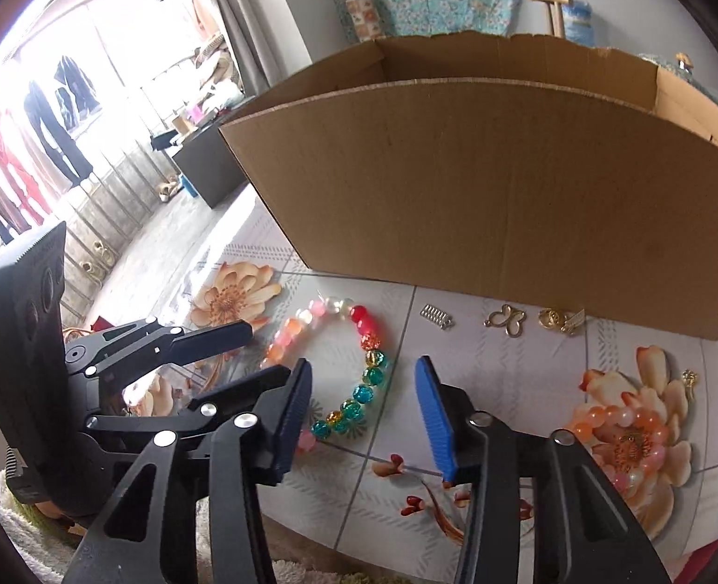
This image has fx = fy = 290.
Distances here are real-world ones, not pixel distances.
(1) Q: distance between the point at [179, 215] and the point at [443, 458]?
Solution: 2020mm
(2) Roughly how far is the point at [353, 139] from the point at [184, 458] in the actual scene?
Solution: 127mm
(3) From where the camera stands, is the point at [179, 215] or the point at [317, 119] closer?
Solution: The point at [317, 119]
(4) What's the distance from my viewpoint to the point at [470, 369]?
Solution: 147mm
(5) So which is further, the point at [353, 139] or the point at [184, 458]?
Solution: The point at [353, 139]
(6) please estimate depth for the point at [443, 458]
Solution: 68mm
